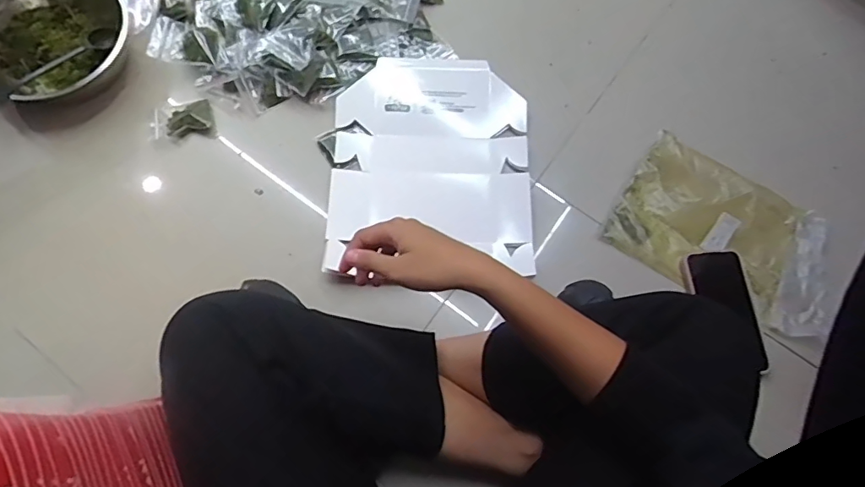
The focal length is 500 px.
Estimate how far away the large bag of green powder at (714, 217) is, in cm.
70.4
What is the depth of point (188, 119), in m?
0.75
